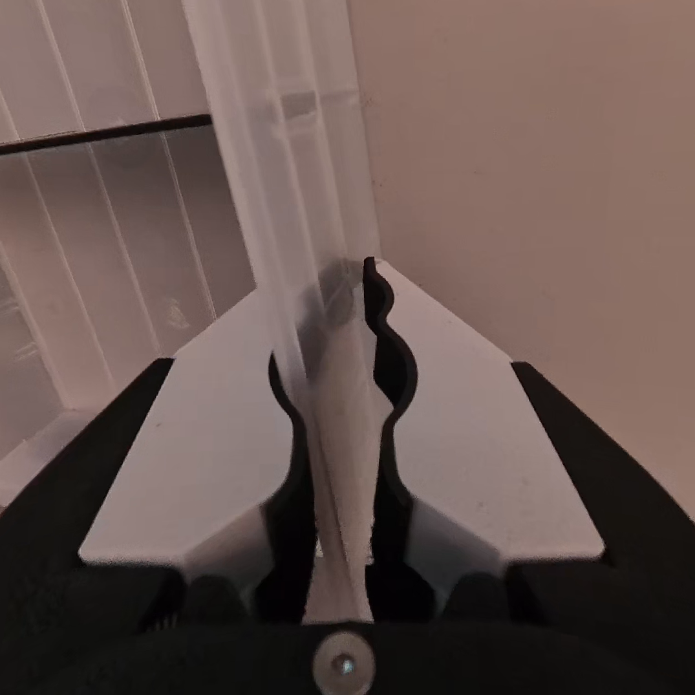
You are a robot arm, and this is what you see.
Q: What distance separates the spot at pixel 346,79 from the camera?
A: 14.2 cm.
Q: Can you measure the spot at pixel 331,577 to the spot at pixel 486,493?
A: 7.5 cm.
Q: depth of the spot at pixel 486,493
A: 7.4 cm.
